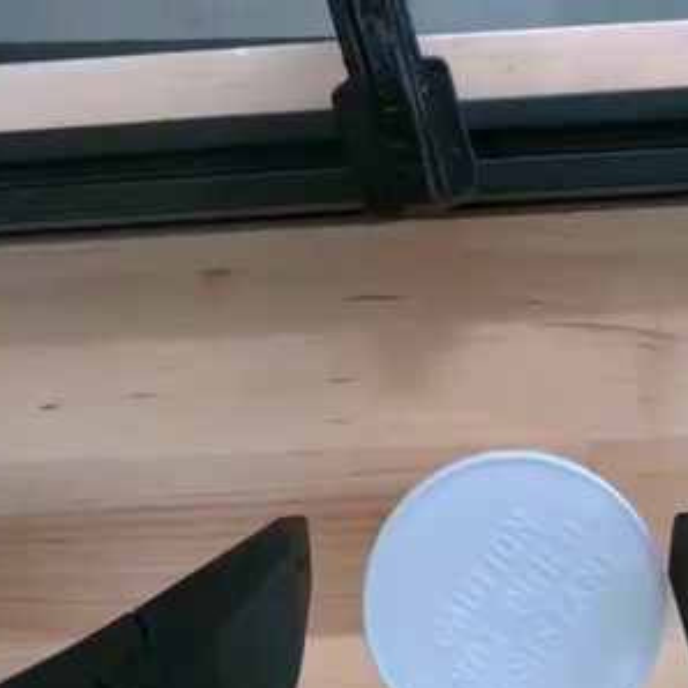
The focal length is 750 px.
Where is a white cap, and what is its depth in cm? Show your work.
Location: (516, 589)
Opposite edges: (365, 603), (663, 603)
Apparent size = 663 - 365 = 298 px
Actual size ≈ 4.4 cm
Depth = focal length × actual size / apparent size = 750 × 4.4 / 298 = 11.1 cm
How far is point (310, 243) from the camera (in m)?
0.176
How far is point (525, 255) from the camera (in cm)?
17.4
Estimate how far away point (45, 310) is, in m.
0.179
